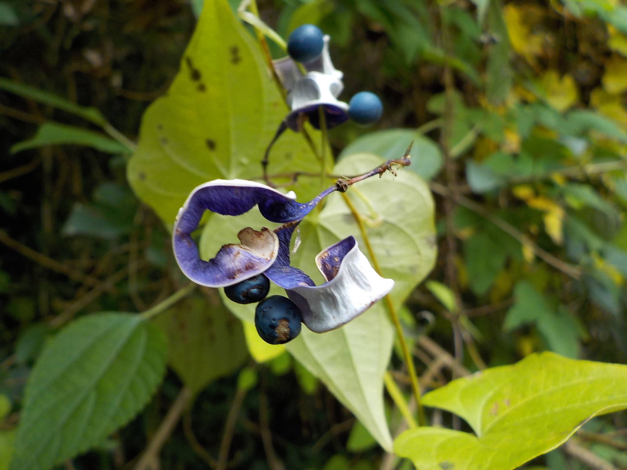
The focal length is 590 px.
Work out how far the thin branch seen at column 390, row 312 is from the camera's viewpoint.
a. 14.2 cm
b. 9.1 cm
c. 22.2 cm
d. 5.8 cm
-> a
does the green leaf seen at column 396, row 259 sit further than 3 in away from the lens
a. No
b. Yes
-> b
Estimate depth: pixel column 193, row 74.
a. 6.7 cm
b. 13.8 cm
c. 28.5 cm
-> b
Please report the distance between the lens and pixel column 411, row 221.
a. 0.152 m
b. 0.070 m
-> a
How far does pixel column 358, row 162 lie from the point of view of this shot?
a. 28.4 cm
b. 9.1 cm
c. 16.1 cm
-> c
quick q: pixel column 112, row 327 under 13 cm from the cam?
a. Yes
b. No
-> b
